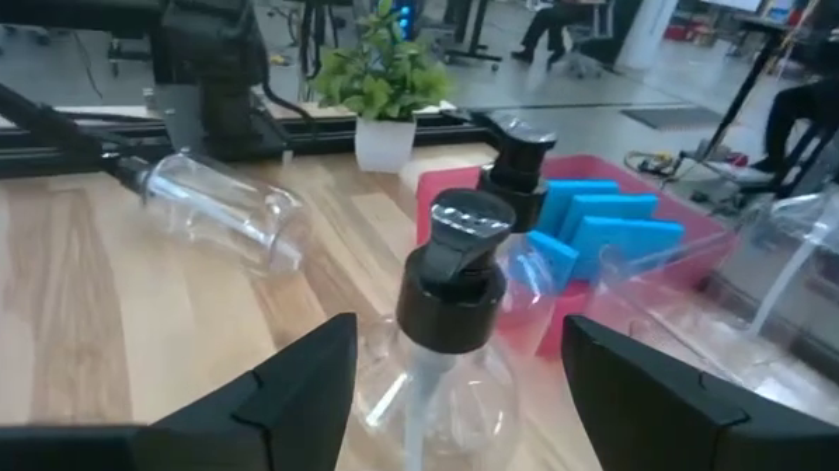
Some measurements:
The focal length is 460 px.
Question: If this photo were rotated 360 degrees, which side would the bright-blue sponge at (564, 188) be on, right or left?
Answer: Right

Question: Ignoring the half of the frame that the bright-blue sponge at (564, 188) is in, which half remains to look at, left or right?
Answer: Left

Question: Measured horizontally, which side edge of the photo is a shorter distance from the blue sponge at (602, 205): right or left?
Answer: Right

